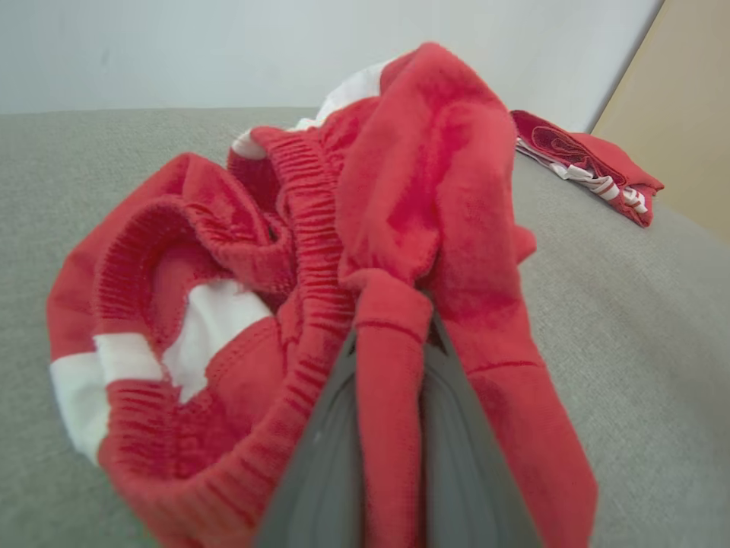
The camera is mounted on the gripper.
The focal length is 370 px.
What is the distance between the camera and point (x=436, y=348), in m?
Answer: 0.078 metres, roughly.
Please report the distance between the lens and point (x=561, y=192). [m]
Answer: I'd say 0.318 metres.
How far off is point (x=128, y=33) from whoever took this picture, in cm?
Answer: Somewhere near 35.6 centimetres.
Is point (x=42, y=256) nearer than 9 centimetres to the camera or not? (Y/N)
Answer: N
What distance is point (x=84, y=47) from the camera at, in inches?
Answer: Close to 13.6 inches.
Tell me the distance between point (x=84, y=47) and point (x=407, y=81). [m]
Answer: roughly 0.402 metres
